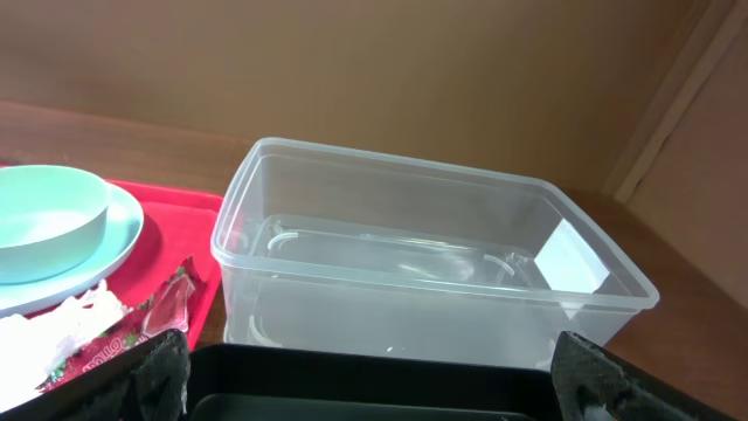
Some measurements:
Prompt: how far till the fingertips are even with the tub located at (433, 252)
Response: 296mm

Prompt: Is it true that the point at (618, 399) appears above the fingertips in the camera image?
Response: No

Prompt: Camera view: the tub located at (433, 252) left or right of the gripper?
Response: Right

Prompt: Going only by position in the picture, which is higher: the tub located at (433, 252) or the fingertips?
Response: The tub located at (433, 252)

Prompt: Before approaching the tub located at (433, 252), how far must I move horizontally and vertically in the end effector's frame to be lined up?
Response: 68mm right, 149mm down

